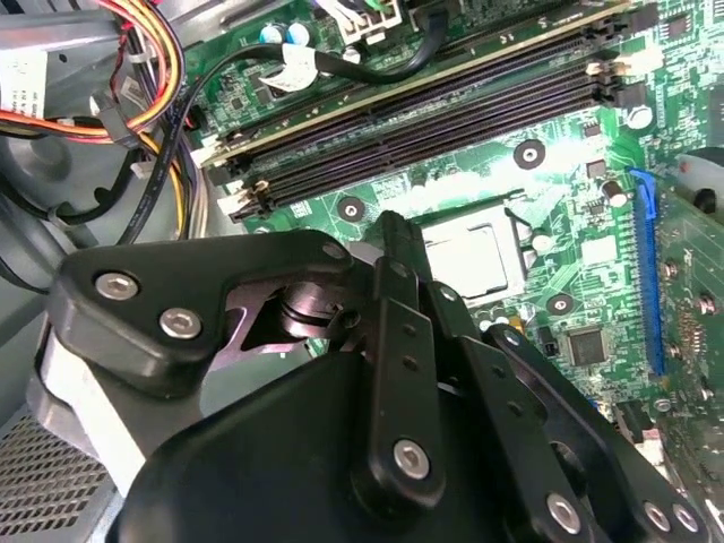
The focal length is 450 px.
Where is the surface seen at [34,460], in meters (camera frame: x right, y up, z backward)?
(-0.111, -0.065, -0.150)

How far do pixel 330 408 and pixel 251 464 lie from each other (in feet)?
0.06

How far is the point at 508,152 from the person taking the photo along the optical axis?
6.90 inches

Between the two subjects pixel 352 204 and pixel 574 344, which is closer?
pixel 352 204

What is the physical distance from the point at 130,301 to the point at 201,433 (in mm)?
25

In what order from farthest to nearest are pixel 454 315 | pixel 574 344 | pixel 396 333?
pixel 574 344, pixel 454 315, pixel 396 333

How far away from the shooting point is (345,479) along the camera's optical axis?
0.210 ft

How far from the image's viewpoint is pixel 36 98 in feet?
0.47

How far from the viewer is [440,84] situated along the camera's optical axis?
16.1 centimetres

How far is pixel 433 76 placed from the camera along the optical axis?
13.0 centimetres

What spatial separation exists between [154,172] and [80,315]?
13.1 cm

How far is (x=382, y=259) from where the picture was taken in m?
0.12

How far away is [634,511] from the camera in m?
0.08

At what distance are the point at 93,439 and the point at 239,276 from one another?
0.121 ft

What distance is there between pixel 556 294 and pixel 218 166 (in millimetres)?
158

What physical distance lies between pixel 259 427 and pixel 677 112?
0.589 feet

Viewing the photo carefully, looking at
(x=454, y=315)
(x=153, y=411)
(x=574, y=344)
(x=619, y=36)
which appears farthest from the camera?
(x=574, y=344)

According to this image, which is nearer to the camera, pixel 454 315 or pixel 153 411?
pixel 153 411

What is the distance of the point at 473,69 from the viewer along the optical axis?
6.15 inches

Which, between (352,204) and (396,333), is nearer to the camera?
(396,333)

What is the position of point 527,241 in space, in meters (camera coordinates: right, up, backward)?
(0.073, 0.012, -0.194)

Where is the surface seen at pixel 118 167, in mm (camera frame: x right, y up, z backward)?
(-114, 47, -208)

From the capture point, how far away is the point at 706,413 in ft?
0.56
